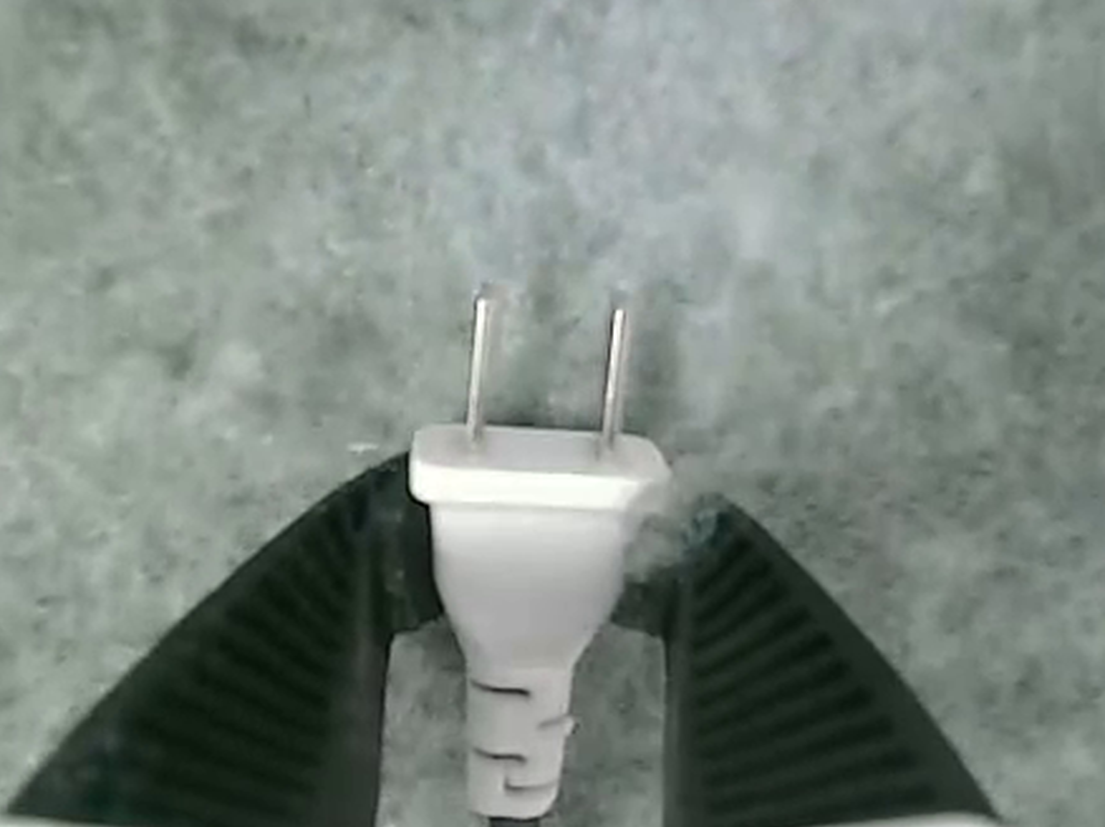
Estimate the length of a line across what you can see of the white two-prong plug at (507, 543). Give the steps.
Real size ≈ 1.9 cm
Edges: (432, 516), (622, 584)
Size in pixels = √((622 - 432)² + (584 - 516)²) = 202 px
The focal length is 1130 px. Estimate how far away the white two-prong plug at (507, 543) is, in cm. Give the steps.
Distance = focal length · real size / size in pixels = 1130 · 1.9 / 202 = 10.6 cm
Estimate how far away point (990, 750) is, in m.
0.139
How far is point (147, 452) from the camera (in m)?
0.117
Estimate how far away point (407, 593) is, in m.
0.107
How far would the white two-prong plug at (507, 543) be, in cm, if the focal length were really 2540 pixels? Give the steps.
Distance = focal length · real size / size in pixels = 2540 · 1.9 / 202 = 23.9 cm
